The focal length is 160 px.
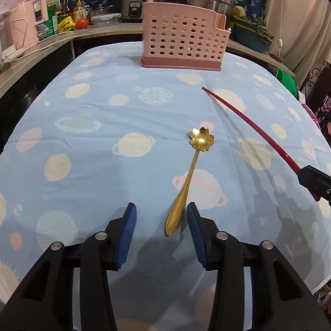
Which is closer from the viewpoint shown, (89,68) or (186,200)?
(186,200)

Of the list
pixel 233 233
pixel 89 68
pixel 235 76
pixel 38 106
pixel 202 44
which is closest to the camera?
pixel 233 233

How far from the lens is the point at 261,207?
0.452 feet

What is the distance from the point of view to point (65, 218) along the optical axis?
4.47 inches

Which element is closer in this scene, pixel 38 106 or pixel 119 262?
pixel 119 262

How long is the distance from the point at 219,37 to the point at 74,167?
35.7 cm

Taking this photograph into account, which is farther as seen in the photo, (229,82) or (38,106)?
(229,82)

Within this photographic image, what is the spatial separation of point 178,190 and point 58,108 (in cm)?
21.5

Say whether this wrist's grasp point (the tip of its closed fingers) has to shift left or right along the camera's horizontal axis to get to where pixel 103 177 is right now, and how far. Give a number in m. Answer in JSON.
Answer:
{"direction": "left", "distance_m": 0.054}

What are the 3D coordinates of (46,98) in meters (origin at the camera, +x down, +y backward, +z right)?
(-0.121, -0.204, -0.215)

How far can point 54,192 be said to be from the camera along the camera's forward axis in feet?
0.407

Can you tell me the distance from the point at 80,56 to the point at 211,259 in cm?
53.0

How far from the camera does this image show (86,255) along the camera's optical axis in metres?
0.059

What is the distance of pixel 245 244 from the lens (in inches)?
2.91

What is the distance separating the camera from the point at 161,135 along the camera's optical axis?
17.5 cm

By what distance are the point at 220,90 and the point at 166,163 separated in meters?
0.191

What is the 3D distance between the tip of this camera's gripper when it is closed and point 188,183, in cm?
3.4

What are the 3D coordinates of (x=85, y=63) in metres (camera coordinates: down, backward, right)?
(-0.251, -0.288, -0.194)

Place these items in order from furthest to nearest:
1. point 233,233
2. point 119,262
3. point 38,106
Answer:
point 38,106
point 233,233
point 119,262

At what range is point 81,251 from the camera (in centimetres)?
6.7

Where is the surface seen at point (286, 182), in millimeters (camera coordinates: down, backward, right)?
(22, -158, 158)

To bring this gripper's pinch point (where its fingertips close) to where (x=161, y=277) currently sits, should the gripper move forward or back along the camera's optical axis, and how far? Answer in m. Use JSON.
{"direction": "back", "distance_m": 0.032}

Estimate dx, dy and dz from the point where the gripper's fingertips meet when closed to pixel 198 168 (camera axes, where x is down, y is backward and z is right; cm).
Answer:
(-3.2, -2.6, 3.8)

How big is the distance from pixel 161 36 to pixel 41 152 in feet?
0.926

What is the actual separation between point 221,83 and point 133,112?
0.196 metres

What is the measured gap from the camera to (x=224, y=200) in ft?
0.457

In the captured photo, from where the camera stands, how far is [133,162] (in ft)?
0.500
